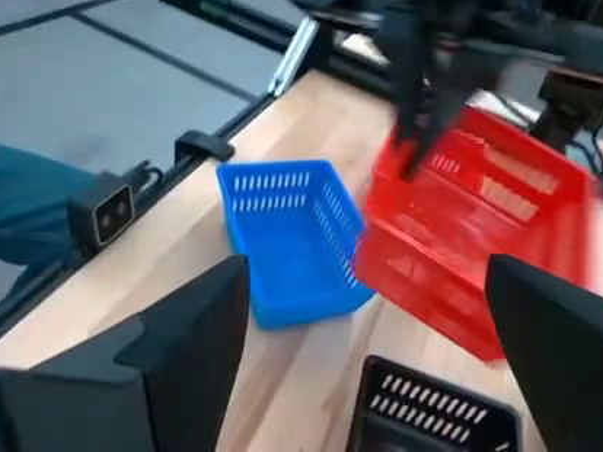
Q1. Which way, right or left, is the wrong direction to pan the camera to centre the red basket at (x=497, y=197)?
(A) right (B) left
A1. (B)

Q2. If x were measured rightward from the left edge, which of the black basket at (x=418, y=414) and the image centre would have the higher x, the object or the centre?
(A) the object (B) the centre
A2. (A)

